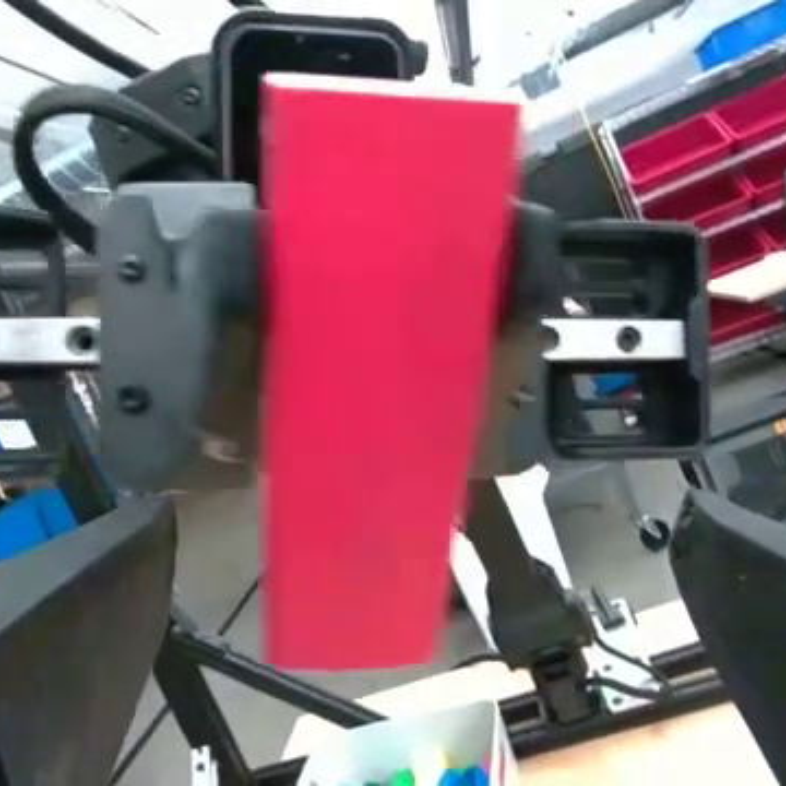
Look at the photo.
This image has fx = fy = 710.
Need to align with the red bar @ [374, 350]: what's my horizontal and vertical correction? Left 0.9 centimetres and up 3.1 centimetres
